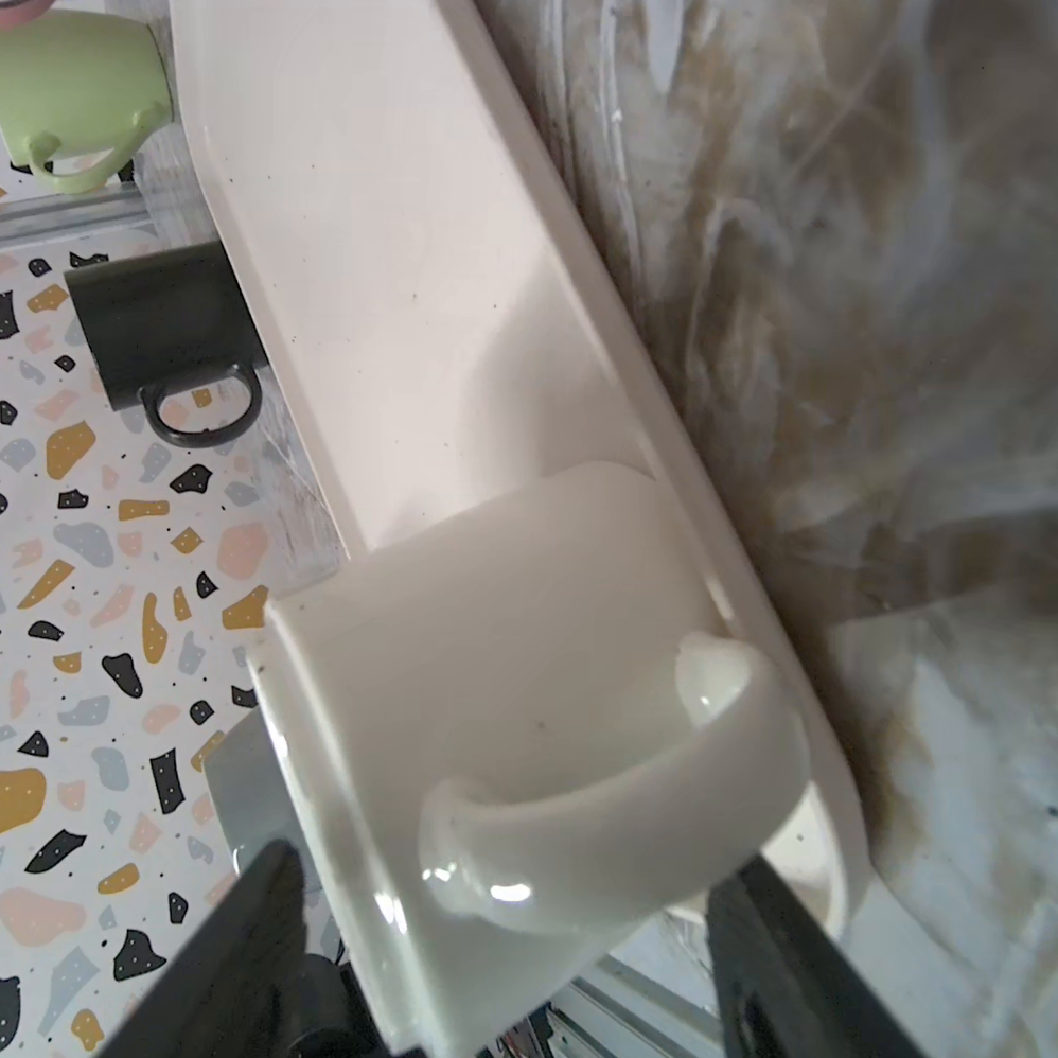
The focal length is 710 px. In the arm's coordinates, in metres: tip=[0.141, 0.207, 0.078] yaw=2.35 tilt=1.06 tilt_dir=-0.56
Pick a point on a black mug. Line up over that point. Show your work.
Black mug: pixel (164, 317)
Spot straight below the gripper: (817, 667)
Error right in the picture ≈ -0.388 m
Error up in the picture ≈ -0.096 m, ignoring height (the point only appears above the landing spot because of the viewpoint)
Picture right, in the arm's axes = (cos(yaw), sin(yaw)) = (cos(2.35), sin(2.35)) = (-0.703, 0.711)
Picture up, in the arm's axes = (-sin(yaw), cos(yaw)) = (-0.711, -0.703)
Move = error right · picture right + error up · picture up = -0.388 · (-0.703, 0.711) + (-0.096) · (-0.711, -0.703) = (0.341, -0.208) m
Goal = tip + move = (0.141, 0.207) + (0.341, -0.208) = (0.482, -0.001) m
Distance to move = √(0.341² + (-0.208)²) = 0.399 m
Already lined up (within 0.02 m)? 0.399 ≥ 0.02, so no
